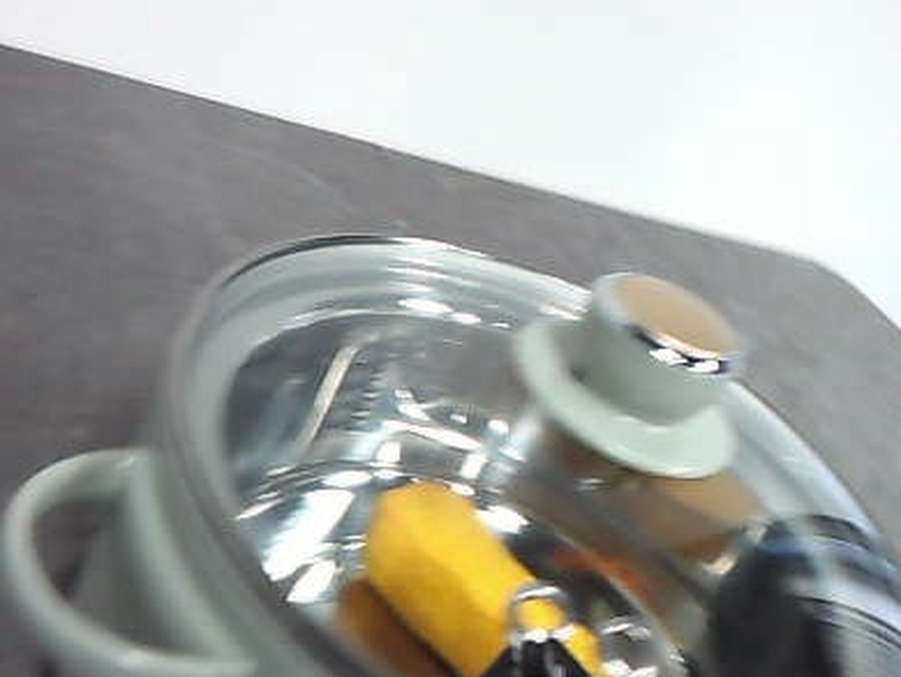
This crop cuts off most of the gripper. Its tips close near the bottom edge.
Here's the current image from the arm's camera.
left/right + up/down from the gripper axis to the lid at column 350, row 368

6.4 centimetres to the left and 2.5 centimetres down.

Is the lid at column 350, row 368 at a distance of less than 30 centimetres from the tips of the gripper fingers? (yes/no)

Yes.

